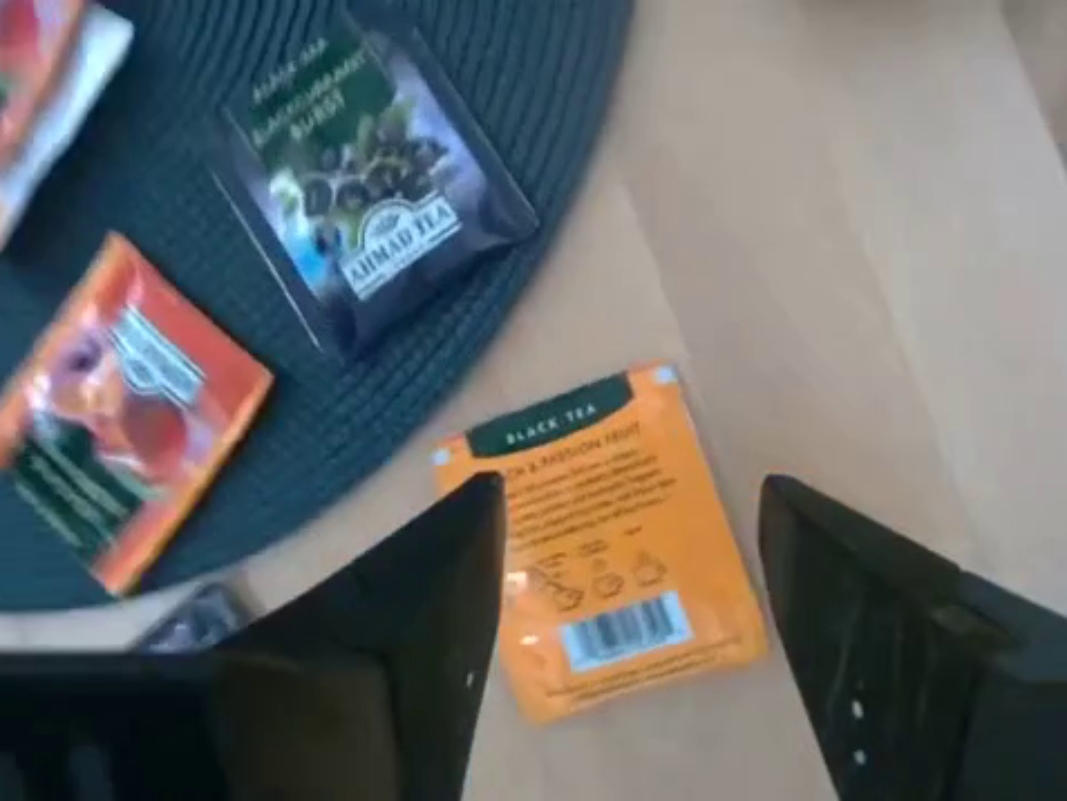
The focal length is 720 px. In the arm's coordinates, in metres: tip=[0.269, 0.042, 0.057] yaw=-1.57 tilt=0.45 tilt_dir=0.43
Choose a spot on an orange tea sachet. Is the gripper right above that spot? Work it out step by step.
Orange tea sachet: at (605, 538)
Where the gripper would land: (668, 493)
Error right in the picture ~ -0.015 m
Error up in the picture ~ -0.011 m
Picture right, in the arm's axes = (cos(yaw), sin(yaw)) = (cos(-1.57), sin(-1.57)) = (0.001, -1.000)
Picture up, in the arm's axes = (-sin(yaw), cos(yaw)) = (1.000, 0.001)
Move = error right * picture right + error up * picture up = -0.015 * (0.001, -1.000) + (-0.011) * (1.000, 0.001) = (-0.011, 0.015) m
Target = tip + move = (0.269, 0.042) + (-0.011, 0.015) = (0.258, 0.057) m
Distance to move = sqrt((-0.011)**2 + 0.015**2) = 0.019 m
Lined up (within 0.02 m)? 0.019 < 0.02, so yes
